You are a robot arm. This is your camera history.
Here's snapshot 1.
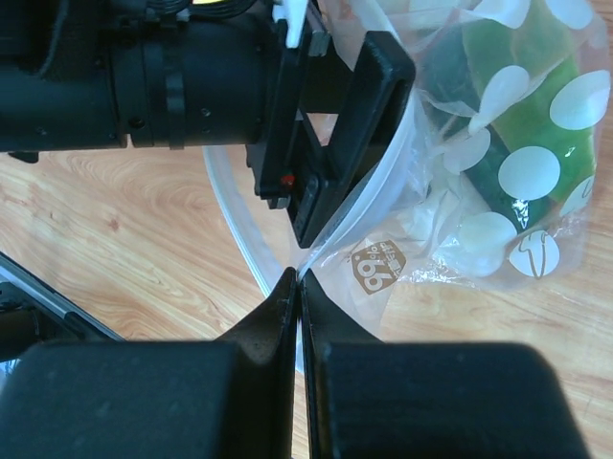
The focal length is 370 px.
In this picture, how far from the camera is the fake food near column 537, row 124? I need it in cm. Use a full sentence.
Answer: From where the picture was taken, the fake food near column 537, row 124 is about 21.5 centimetres away.
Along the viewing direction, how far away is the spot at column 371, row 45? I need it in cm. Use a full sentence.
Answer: The camera sees the spot at column 371, row 45 at a depth of 11.4 centimetres.
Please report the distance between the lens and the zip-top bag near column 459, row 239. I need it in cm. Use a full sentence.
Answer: Looking through the camera, the zip-top bag near column 459, row 239 is about 24.3 centimetres away.
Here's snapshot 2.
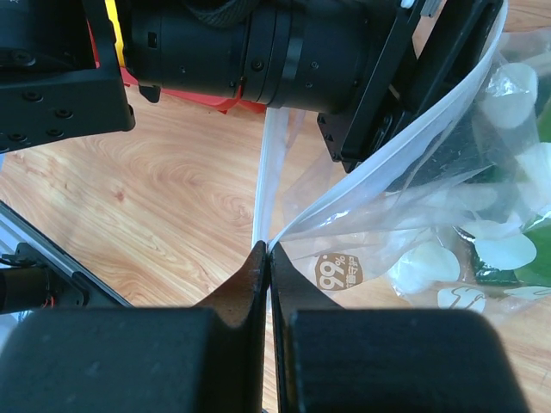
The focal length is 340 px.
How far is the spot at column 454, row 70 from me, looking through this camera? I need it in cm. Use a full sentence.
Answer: The distance from the camera to the spot at column 454, row 70 is 15.0 centimetres.
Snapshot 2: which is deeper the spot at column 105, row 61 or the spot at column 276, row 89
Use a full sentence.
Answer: Of the spot at column 105, row 61 and the spot at column 276, row 89, the one with the larger depth is the spot at column 276, row 89.
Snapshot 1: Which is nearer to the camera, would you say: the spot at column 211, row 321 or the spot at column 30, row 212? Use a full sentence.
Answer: Between the spot at column 211, row 321 and the spot at column 30, row 212, the one more in the foreground is the spot at column 211, row 321.
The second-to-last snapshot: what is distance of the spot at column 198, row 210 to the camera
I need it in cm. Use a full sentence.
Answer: The spot at column 198, row 210 has a depth from the camera of 37.8 centimetres.
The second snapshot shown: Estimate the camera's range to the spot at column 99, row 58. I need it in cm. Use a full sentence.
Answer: The camera's distance to the spot at column 99, row 58 comes out to 12.0 centimetres.
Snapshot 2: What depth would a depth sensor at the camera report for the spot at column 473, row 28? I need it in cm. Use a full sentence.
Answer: The spot at column 473, row 28 is at a depth of 13.5 centimetres.
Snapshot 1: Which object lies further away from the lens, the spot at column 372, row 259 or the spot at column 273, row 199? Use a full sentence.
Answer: Of the spot at column 372, row 259 and the spot at column 273, row 199, the more distant from the viewpoint is the spot at column 372, row 259.
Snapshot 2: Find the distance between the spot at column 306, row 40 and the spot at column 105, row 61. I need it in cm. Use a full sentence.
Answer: The spot at column 306, row 40 and the spot at column 105, row 61 are 8.1 centimetres apart.
